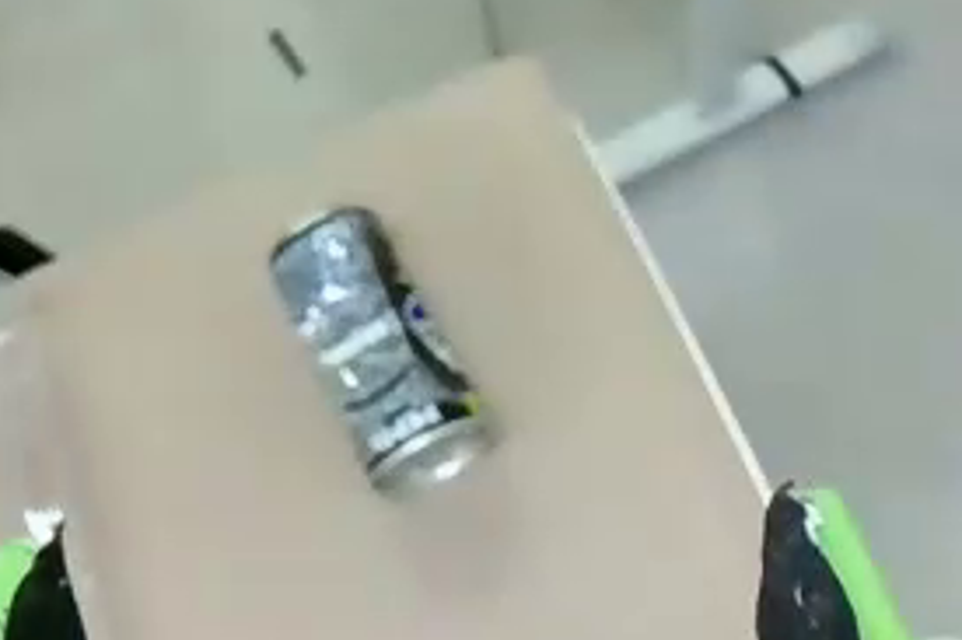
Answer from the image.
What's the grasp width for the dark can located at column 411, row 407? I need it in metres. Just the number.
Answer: 0.048
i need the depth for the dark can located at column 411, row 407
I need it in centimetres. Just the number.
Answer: 47.5
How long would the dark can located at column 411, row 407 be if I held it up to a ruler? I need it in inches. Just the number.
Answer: 4.6
